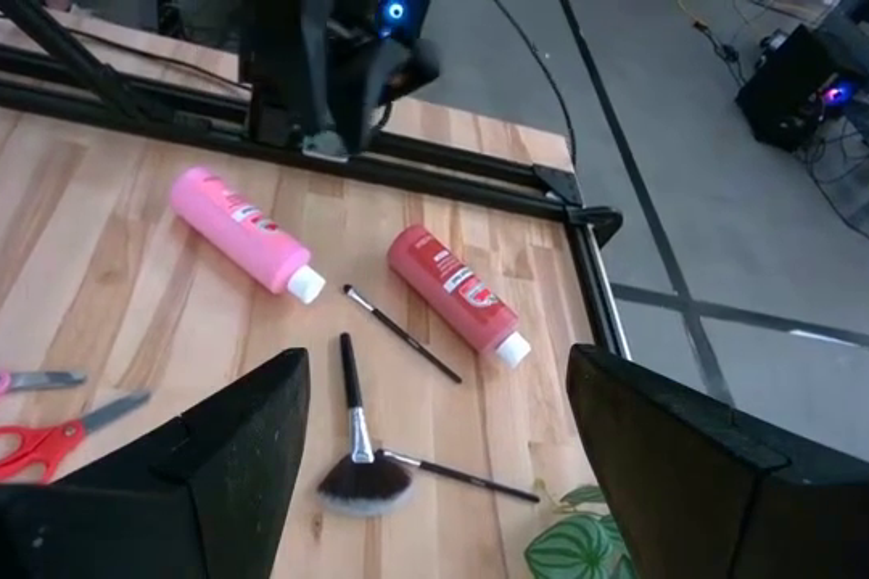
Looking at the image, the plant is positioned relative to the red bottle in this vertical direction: down.
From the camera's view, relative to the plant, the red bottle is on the left.
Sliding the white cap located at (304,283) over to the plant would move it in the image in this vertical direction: down.
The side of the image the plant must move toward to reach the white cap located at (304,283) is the left.
